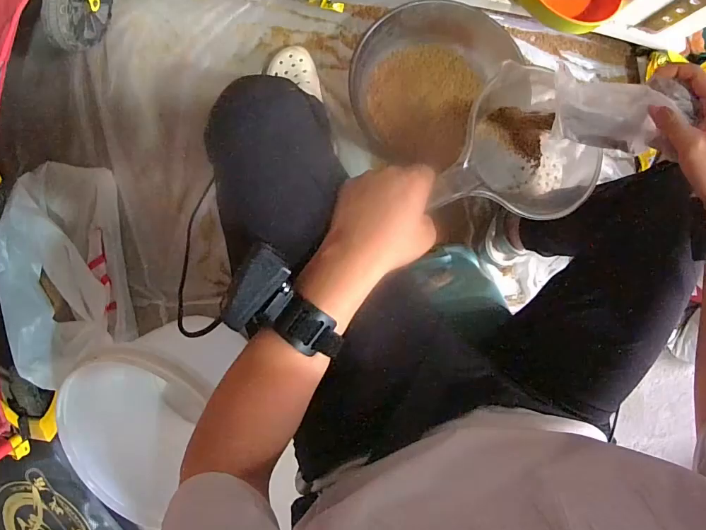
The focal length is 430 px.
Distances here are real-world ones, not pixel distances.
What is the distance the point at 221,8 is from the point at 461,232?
0.702m

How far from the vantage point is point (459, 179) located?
16.11 inches

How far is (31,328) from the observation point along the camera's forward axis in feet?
2.155

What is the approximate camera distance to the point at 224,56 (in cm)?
80.9

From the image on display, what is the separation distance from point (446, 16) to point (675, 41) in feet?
1.932

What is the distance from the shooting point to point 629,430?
927 mm

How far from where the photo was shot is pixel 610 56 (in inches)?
31.36

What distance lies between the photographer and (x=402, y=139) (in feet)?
2.722

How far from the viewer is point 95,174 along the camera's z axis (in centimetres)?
74.2

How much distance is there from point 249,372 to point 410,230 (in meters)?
0.175

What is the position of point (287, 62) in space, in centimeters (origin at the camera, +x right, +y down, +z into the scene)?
(-13.4, -37.9, 75.8)

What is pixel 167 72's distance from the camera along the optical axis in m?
0.814

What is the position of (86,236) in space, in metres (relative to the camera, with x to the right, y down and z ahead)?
(-0.520, -0.033, 0.726)

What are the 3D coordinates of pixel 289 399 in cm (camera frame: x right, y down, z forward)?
(-5.2, 10.6, 32.8)

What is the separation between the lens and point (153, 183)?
0.845 m
